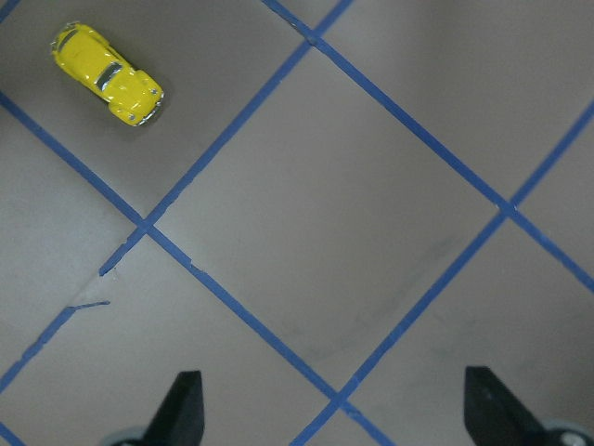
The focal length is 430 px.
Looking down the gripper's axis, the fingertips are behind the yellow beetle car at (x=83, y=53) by 9.3 inches.
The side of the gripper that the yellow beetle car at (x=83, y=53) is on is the left.
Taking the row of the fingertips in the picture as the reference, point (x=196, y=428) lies below it.
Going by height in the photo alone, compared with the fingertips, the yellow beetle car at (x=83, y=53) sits higher.
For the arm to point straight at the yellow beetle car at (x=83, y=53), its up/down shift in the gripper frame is 7.1 inches up.
